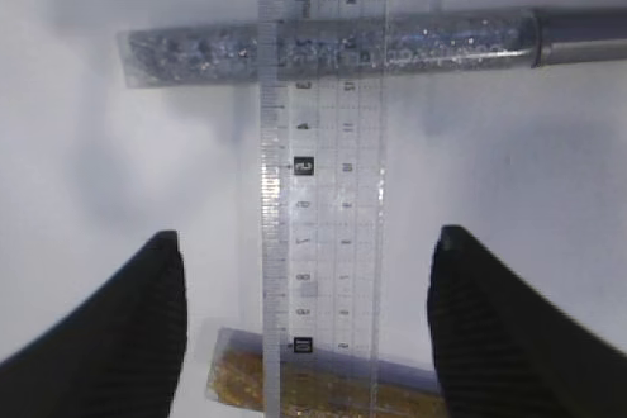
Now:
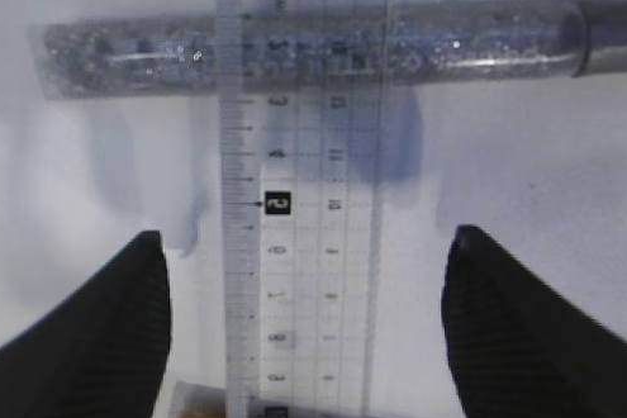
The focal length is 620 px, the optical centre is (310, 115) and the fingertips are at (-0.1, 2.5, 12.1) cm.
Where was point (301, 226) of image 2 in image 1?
[322, 184]
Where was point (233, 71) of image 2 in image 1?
[270, 63]
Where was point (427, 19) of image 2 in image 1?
[416, 23]
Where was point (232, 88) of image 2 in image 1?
[269, 76]
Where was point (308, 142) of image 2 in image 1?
[326, 117]
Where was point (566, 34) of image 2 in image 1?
[524, 34]
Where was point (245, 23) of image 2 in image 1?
[279, 27]
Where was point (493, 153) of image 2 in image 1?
[473, 128]
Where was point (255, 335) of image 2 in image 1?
[285, 275]
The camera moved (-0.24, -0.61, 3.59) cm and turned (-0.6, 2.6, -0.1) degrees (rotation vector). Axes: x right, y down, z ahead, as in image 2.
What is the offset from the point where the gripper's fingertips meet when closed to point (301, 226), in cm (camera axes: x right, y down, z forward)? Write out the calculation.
Same point in image 1: (322, 184)
Lens distortion: small
Corrected for the turn = (322, 184) rotated by (0.6, -2.6, 0.1) degrees = (294, 177)
Parallax in y = 177 - 226 = -49 px
Pixels from centre = 177 - 115 = 62 px
Depth = (focal length * move down - pixels from centre * move ahead) / parallax = (620 * (-0.61) - 62 * 3.59) / (-49) = (-378.2 - 222.58) / (-49) = -600.78 / (-49) = 12.3 cm
Right of the camera = (x - centre x) * depth / focal length = (301 - 310) * 12.3 / 620 = -0.2 cm
Down from the camera = (y - centre y) * depth / focal length = (226 - 115) * 12.3 / 620 = 2.2 cm
Offset = (right, down, depth) - fingertips = (-0.2, 2.2, 12.3) - (-0.1, 2.5, 12.1) = (-0.1, -0.3, 0.2) cm
If I closed now, would that point be between the fingertips? yes
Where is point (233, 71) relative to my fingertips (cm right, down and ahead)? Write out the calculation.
Same point in image 1: (270, 63)
Lens distortion: small
Corrected for the turn = (270, 63) rotated by (0.6, -2.6, 0.1) degrees = (242, 56)
Parallax in y = 56 - 71 = -15 px
Pixels from centre = 56 - 115 = -59 px
Depth = (focal length * move down - pixels from centre * move ahead) / parallax = (620 * (-0.61) - (-59) * 3.59) / (-15) = (-378.2 - (-211.81)) / (-15) = -166.39 / (-15) = 11.1 cm
Right of the camera = (x - centre x) * depth / focal length = (233 - 310) * 11.1 / 620 = -1.4 cm
Down from the camera = (y - centre y) * depth / focal length = (71 - 115) * 11.1 / 620 = -0.8 cm
Offset = (right, down, depth) - fingertips = (-1.4, -0.8, 11.1) - (-0.1, 2.5, 12.1) = (-1.3, -3.3, -1.0) cm
If I closed now, would that point be between the fingertips? no
